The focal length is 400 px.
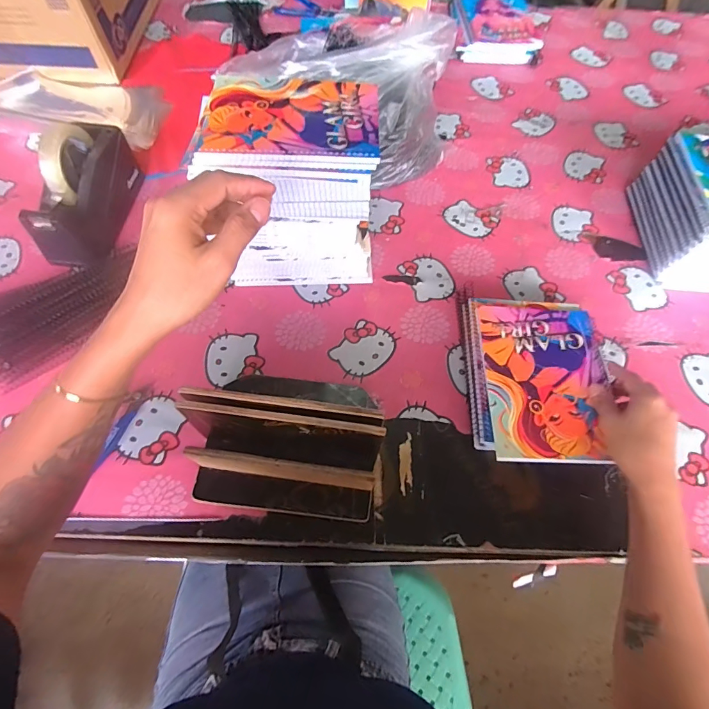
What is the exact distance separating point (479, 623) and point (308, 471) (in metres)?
1.112

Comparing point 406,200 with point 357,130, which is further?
point 406,200

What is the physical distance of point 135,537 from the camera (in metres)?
0.434

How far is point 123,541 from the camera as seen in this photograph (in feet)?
1.435

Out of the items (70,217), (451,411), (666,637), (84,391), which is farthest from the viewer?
(70,217)

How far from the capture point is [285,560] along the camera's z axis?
1.490 ft

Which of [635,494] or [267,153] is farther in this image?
[267,153]

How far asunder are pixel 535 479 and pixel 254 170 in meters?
0.471

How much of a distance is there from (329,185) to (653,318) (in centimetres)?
50.3

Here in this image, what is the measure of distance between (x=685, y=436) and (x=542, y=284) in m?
0.267

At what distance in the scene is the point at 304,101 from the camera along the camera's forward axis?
0.477 metres

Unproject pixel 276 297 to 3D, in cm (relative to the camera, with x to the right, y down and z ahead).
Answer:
(-11.4, -8.3, 58.4)

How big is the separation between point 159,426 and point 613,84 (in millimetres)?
1120

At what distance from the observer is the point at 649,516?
1.229 feet

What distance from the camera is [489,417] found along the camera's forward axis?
0.464 metres

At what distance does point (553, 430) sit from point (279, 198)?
41.3cm

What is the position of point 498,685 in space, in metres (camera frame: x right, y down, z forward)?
(0.403, 0.925, 1.121)

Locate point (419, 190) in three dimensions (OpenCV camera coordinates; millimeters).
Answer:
(112, -282, 690)

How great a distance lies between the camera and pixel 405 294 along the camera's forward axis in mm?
588

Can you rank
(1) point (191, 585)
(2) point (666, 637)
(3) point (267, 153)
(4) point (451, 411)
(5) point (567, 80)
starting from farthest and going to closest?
(5) point (567, 80), (1) point (191, 585), (4) point (451, 411), (3) point (267, 153), (2) point (666, 637)

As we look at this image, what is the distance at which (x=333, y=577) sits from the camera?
1.836 ft

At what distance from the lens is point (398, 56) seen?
56.8cm
